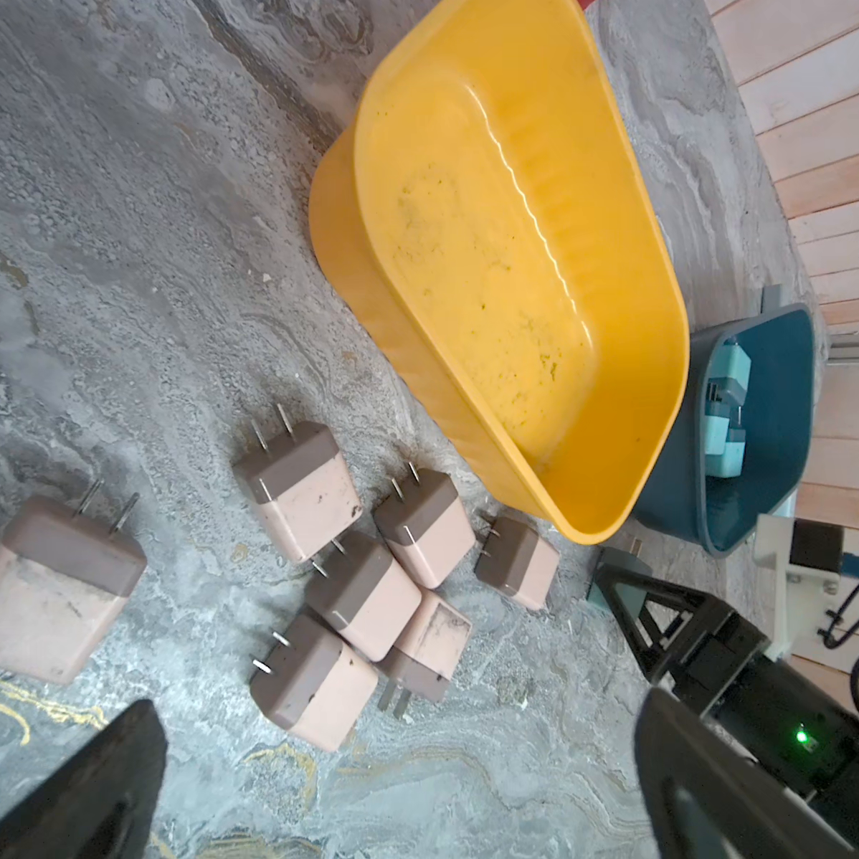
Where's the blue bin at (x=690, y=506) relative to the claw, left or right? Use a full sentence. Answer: The blue bin at (x=690, y=506) lies to the gripper's right.
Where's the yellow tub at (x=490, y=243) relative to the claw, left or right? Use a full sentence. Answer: The yellow tub at (x=490, y=243) lies to the gripper's right.
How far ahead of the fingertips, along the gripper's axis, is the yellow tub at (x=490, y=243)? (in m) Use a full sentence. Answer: To be level with the yellow tub at (x=490, y=243), the gripper must still advance 0.235 m.
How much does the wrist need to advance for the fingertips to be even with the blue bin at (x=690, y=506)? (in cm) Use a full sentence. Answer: The remaining forward travel before the fingers are even with the blue bin at (x=690, y=506) is 22.6 cm.
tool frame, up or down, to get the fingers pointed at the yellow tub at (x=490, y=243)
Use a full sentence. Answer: In the end effector's frame, pointing straight at the yellow tub at (x=490, y=243) requires the gripper to move up.
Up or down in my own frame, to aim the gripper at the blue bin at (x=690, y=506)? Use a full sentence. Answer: In the gripper's frame, pointing straight at the blue bin at (x=690, y=506) requires the gripper to move down.
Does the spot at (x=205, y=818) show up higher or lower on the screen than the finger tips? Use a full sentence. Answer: In the image, the spot at (x=205, y=818) appears lower than the finger tips.
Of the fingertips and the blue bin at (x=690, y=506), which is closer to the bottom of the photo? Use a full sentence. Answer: The fingertips are closer to the bottom edge than the blue bin at (x=690, y=506).
